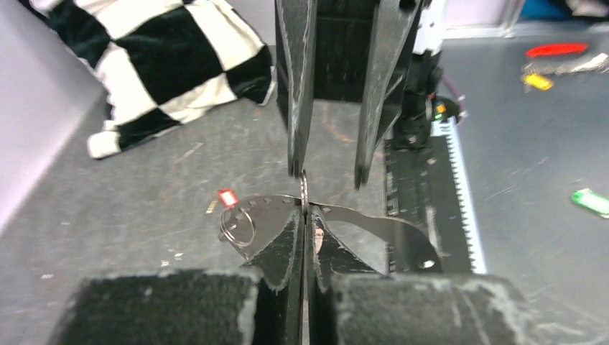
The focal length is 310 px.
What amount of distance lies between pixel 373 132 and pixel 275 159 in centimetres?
47.0

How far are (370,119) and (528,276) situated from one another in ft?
1.400

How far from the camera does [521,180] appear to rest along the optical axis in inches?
19.85

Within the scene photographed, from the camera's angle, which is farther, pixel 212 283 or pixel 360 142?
pixel 360 142

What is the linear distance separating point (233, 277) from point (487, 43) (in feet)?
2.851

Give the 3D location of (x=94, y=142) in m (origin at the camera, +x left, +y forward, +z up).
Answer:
(0.449, 0.642, 0.064)

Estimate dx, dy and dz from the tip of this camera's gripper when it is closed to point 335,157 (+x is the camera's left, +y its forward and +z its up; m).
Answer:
(-0.051, 0.432, 0.049)

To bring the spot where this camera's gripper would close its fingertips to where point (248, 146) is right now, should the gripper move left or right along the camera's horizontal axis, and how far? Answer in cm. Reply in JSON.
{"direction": "left", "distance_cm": 12.0}

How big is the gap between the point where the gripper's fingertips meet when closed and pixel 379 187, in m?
0.400

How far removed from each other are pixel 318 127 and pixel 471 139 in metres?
0.288

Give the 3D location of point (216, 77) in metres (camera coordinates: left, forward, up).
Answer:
(0.197, 0.658, 0.203)

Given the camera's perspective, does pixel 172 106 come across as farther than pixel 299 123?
Yes

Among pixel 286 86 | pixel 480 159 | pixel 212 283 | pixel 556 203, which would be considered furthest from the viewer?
pixel 480 159

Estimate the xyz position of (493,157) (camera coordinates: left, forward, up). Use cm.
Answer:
(-32.1, 53.7, 2.7)

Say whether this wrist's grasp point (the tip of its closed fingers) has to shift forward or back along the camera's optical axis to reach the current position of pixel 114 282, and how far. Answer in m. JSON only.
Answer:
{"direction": "back", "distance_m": 0.116}

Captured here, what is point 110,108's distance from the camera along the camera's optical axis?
2.125 feet

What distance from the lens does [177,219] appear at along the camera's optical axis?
54.2 centimetres

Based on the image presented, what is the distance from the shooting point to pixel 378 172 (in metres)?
0.550

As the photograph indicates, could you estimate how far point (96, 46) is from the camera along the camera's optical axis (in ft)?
1.964

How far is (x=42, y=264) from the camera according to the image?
521mm

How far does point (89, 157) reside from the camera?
2.163ft

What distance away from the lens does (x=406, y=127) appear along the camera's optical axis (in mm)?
579

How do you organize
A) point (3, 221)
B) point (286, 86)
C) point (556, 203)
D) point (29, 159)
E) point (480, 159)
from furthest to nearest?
point (29, 159) → point (3, 221) → point (480, 159) → point (556, 203) → point (286, 86)

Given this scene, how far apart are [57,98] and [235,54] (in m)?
0.430

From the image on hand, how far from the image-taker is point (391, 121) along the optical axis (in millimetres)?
177

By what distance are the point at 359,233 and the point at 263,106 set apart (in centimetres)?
35.9

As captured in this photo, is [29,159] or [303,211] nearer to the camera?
[303,211]
